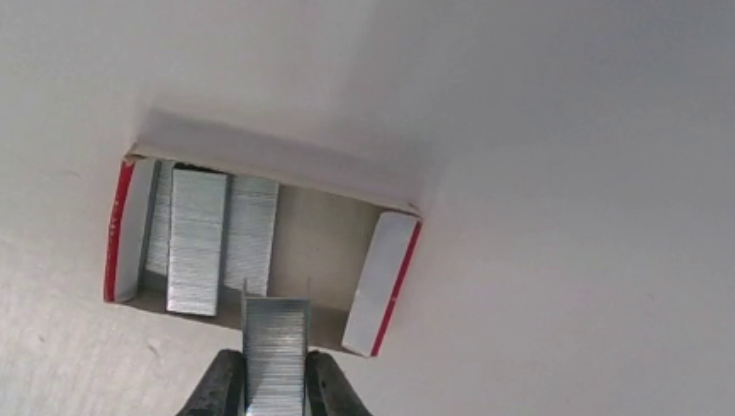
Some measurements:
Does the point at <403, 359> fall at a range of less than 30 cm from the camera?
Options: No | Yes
Yes
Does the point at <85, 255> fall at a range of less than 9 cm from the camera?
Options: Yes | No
No
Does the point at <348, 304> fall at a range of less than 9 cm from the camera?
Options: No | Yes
No
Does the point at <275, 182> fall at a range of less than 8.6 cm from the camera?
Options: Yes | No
No
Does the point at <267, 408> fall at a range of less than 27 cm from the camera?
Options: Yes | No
Yes
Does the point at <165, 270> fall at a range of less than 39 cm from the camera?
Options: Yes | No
Yes
